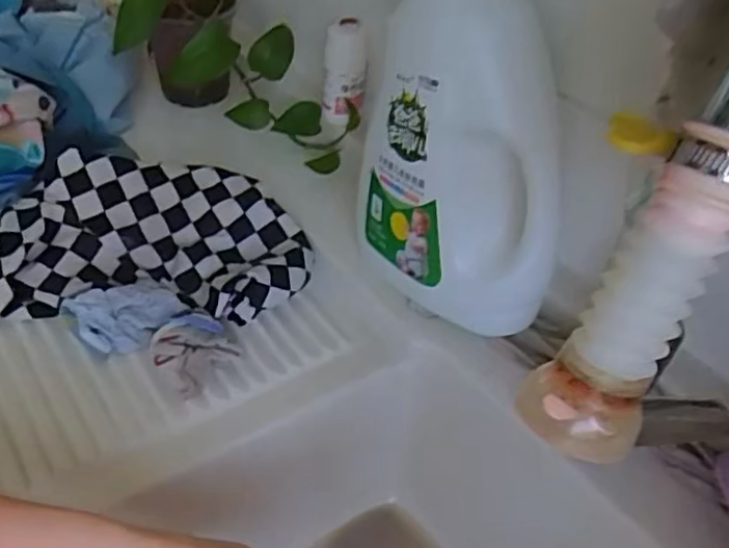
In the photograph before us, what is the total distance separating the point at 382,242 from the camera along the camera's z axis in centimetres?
57.8

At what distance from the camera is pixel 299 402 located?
1.744 ft

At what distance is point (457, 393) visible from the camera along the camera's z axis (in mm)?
539

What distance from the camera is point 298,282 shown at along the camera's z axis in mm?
592

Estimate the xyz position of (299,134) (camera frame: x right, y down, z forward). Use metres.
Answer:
(-0.072, -0.148, 0.761)

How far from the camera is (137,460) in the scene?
0.477m

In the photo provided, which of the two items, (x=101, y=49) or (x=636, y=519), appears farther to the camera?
(x=101, y=49)

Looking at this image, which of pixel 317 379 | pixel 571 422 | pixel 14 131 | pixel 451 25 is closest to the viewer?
pixel 571 422

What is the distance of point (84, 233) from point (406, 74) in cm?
30.5

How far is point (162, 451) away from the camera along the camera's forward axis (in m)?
0.485

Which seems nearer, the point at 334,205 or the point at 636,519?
the point at 636,519

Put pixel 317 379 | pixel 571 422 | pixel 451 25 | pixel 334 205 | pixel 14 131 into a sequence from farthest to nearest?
pixel 334 205
pixel 14 131
pixel 317 379
pixel 451 25
pixel 571 422

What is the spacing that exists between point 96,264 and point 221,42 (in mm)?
268

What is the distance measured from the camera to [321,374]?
1.822 ft

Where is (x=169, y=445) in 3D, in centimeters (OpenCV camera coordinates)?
(-14.3, 12.6, 48.9)

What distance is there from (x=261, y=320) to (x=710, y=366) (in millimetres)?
339

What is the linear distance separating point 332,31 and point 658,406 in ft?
1.639

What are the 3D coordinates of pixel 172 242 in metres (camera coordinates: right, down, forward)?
(-0.175, -0.028, 0.619)

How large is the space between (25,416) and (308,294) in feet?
0.837

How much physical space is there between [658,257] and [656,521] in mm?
335

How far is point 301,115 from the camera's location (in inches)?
29.41

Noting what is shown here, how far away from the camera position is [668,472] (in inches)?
19.37

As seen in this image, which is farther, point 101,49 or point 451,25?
point 101,49
